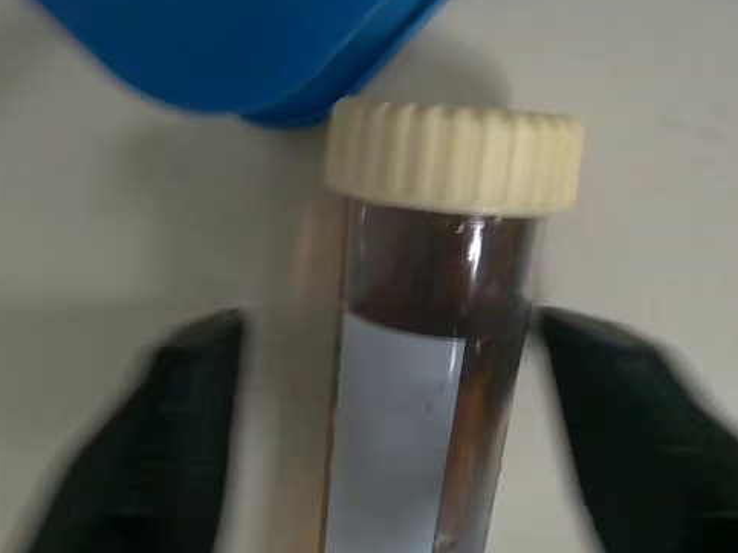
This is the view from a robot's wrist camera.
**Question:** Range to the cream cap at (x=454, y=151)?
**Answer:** 0.077 m.

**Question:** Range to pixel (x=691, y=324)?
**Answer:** 0.107 m.

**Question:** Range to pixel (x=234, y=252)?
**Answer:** 0.105 m.

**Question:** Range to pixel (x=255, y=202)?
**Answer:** 0.103 m.

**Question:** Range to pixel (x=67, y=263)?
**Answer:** 0.107 m.

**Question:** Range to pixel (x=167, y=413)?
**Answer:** 0.075 m.

